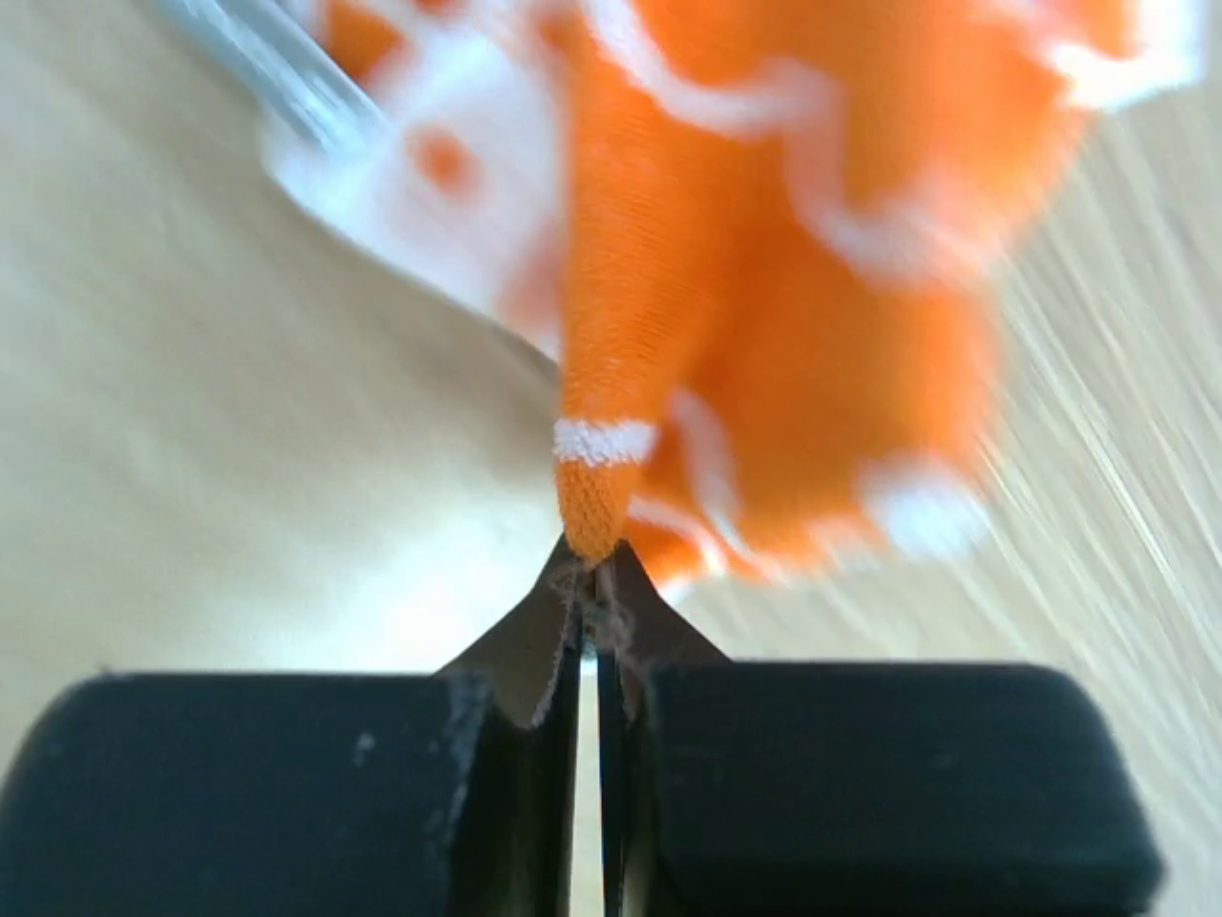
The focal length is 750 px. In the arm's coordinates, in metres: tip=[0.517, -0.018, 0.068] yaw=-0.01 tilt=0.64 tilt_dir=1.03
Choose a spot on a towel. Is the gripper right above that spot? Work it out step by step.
Towel: pixel (745, 209)
Where the gripper would land: (538, 486)
Gap right in the picture ≈ 0.046 m
Gap up in the picture ≈ 0.064 m
Picture right, in the arm's axes = (cos(yaw), sin(yaw)) = (cos(-0.01), sin(-0.01)) = (1.000, -0.010)
Picture up, in the arm's axes = (-sin(yaw), cos(yaw)) = (0.010, 1.000)
Move = gap right · picture right + gap up · picture up = 0.046 · (1.000, -0.010) + 0.064 · (0.010, 1.000) = (0.047, 0.064) m
Target = tip + move = (0.517, -0.018) + (0.047, 0.064) = (0.564, 0.046) m
Distance to move = √(0.047² + 0.064²) = 0.079 m
Lined up (within 0.02 m)? 0.079 ≥ 0.02, so no
